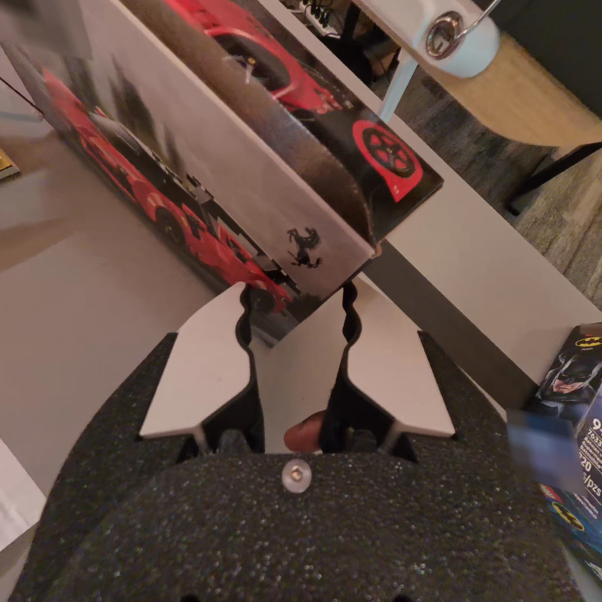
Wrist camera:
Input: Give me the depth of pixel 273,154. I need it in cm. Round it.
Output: Approximately 8 cm.
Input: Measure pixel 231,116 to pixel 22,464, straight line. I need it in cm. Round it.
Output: Approximately 23 cm.
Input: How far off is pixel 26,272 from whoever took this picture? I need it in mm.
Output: Approximately 180 mm.
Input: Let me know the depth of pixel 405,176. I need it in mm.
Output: Approximately 89 mm.
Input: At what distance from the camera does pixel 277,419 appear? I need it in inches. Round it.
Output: Approximately 8 in.
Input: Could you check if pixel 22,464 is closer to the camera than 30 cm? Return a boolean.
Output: True
